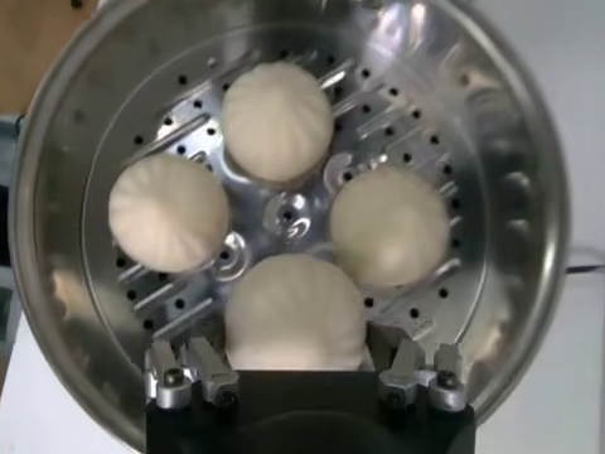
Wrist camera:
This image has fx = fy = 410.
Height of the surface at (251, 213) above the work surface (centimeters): 15.1
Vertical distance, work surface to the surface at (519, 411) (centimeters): 0.0
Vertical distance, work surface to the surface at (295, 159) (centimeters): 18.3
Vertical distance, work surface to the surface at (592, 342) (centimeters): 0.0
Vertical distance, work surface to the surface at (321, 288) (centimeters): 23.8
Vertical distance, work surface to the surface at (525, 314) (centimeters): 21.6
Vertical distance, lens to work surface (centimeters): 43.4
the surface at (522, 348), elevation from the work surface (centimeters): 21.9
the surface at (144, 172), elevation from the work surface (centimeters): 19.5
